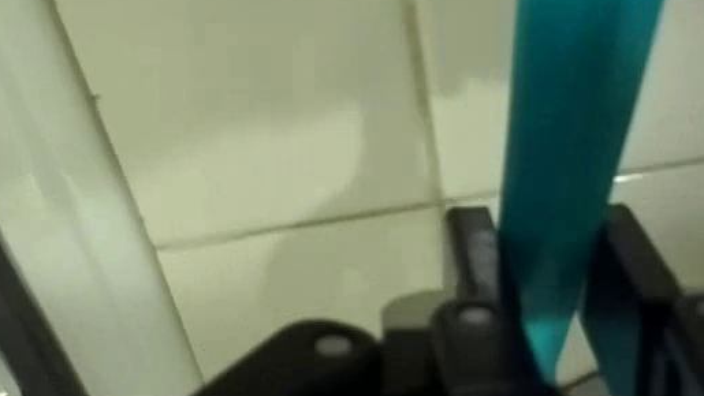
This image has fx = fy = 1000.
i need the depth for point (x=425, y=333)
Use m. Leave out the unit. 0.131
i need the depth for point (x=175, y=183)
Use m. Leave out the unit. 0.270
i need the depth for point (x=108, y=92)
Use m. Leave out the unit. 0.250
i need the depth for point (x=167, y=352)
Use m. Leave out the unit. 0.322
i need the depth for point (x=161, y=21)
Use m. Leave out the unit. 0.237
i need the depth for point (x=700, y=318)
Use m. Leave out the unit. 0.126
